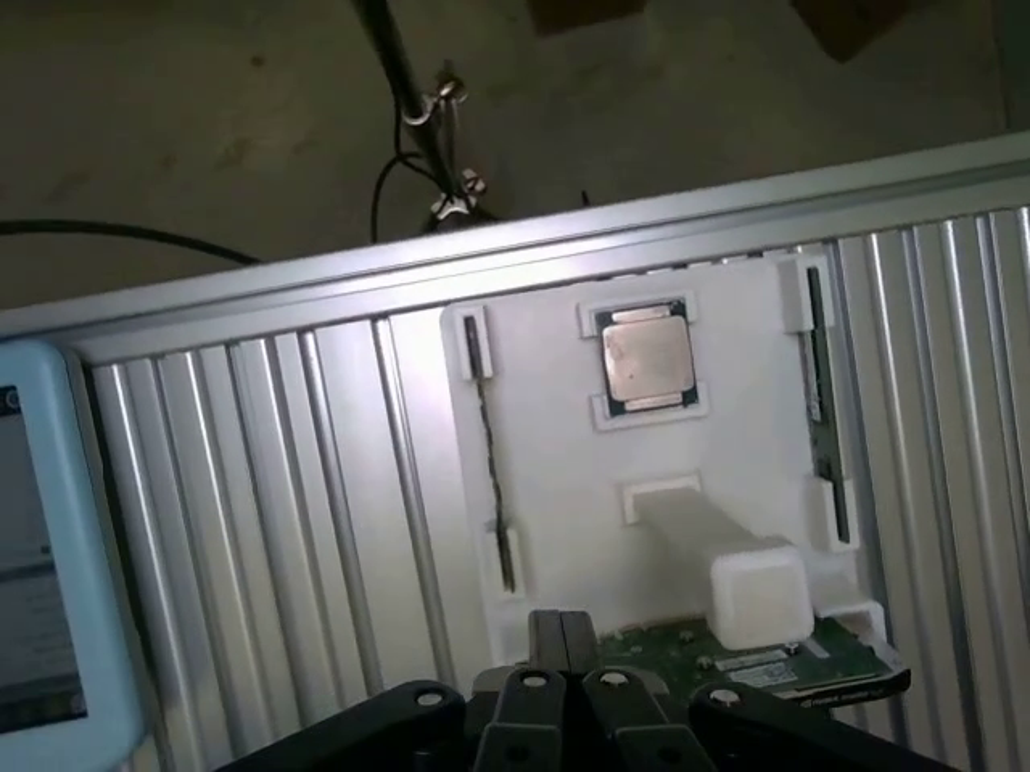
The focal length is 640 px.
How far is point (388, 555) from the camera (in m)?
0.34
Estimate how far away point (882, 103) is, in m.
1.17
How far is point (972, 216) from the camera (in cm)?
32.9
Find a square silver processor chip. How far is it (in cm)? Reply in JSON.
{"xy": [646, 341], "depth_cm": 31.0}
